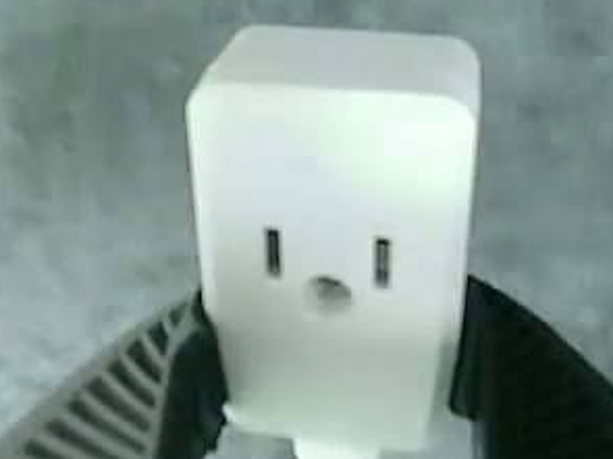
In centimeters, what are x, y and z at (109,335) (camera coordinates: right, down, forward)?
(-4.1, 2.2, 20.2)

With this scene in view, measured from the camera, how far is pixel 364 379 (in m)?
0.120

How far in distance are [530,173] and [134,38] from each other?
0.079 metres

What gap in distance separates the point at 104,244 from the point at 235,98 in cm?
9.9

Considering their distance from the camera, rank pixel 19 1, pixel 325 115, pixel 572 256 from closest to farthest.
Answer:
pixel 325 115, pixel 572 256, pixel 19 1

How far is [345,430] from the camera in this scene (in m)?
0.125

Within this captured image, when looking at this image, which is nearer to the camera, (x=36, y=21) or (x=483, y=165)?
(x=483, y=165)

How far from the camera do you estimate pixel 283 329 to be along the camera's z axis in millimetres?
118

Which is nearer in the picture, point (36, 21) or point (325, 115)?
point (325, 115)

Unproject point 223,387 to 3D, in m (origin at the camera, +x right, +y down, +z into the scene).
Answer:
(-0.011, 0.020, 0.123)

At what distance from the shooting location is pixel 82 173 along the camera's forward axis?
7.55 inches

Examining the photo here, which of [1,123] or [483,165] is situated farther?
[1,123]

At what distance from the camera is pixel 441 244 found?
0.107m

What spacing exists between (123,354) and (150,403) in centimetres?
1.0

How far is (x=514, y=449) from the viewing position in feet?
0.314

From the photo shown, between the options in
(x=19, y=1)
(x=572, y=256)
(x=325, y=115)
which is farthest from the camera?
(x=19, y=1)

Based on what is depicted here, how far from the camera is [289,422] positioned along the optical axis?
126 millimetres

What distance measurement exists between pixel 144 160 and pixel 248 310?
0.076 metres

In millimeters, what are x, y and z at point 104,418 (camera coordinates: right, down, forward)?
(-21, 20, 102)

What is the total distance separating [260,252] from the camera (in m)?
0.113

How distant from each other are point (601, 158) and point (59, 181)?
0.108m

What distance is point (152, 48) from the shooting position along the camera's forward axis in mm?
177
